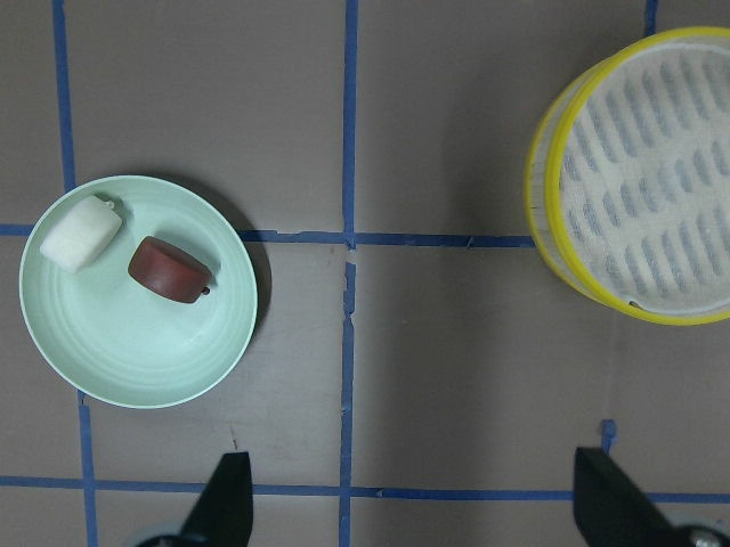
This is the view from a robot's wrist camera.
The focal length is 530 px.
**Question:** How far into the scene is the plate at pixel x=136, y=365, counting from the camera? (Unit: centimeters)
**Answer:** 47.8 cm

**Question:** Looking at this photo, what's the depth of the spot at pixel x=451, y=288? (Unit: centimeters)
**Answer:** 47.1 cm

**Question:** How far does the spot at pixel x=400, y=429 lie from the point of view of this shot? (Unit: centimeters)
**Answer:** 49.2 cm

**Question:** the depth at the spot at pixel x=525, y=466? (Unit: centimeters)
**Answer:** 49.6 cm

**Question:** Estimate how far from the lens the spot at pixel x=408, y=185 is. (Unit: centimeters)
**Answer:** 45.8 cm

**Question:** If I'm looking through this camera, how far away is the spot at pixel x=666, y=514? (Unit: centimeters)
**Answer:** 50.3 cm

